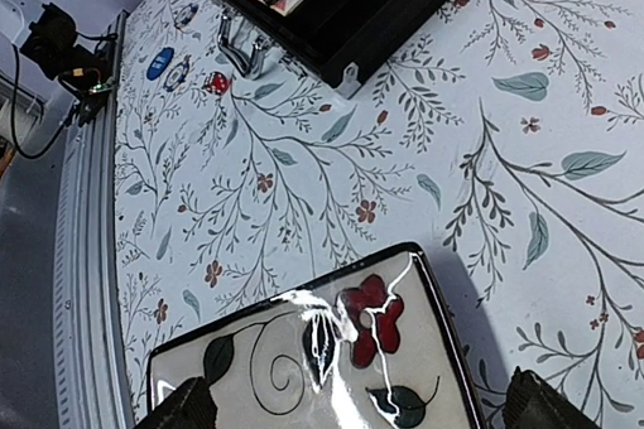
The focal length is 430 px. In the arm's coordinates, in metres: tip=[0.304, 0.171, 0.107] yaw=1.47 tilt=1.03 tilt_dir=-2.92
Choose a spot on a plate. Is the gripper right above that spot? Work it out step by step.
Plate: at (336, 377)
Spot straight below the gripper: (459, 394)
Offset right in the image: about -0.064 m
Offset up in the image: about 0.013 m
Image right, in the arm's axes = (cos(yaw), sin(yaw)) = (cos(1.47), sin(1.47)) = (0.101, 0.995)
Image up, in the arm's axes = (-sin(yaw), cos(yaw)) = (-0.995, 0.101)
Move = offset right * image right + offset up * image up = -0.064 * (0.101, 0.995) + 0.013 * (-0.995, 0.101) = (-0.019, -0.062) m
New position = tip + move = (0.304, 0.171) + (-0.019, -0.062) = (0.285, 0.109) m
Distance to move = sqrt((-0.019)^2 + (-0.062)^2) = 0.065 m
Lined up (within 0.02 m)? 0.065 >= 0.02, so no
